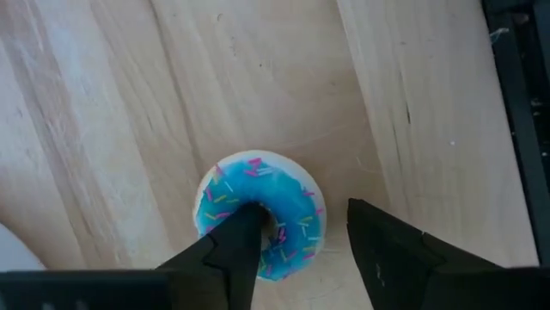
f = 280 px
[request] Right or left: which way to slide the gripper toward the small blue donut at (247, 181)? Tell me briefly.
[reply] Left, judging by the image.
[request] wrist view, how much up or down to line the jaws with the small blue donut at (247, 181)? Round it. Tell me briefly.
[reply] Nudge it 2 cm up.
